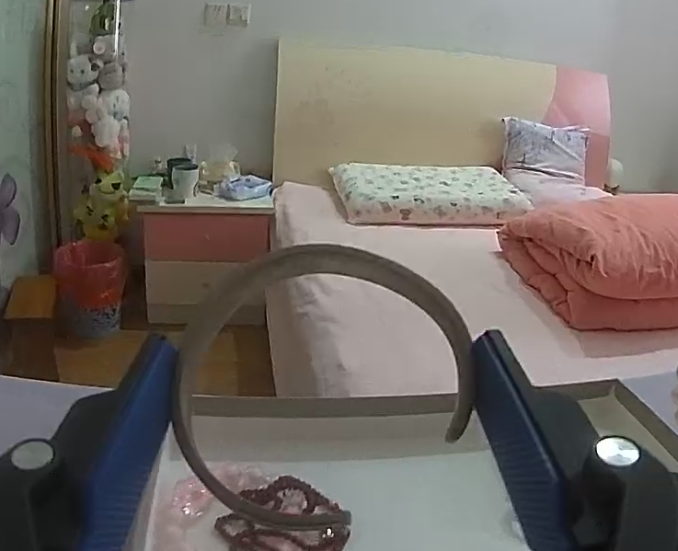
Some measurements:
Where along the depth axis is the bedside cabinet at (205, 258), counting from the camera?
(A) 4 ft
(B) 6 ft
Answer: B
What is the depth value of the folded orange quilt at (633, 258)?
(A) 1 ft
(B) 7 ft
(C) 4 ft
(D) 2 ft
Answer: C
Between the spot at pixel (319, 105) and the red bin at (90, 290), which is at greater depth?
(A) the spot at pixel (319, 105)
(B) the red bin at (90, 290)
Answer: A
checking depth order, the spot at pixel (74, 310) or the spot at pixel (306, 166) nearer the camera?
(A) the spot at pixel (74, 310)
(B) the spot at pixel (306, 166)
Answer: A
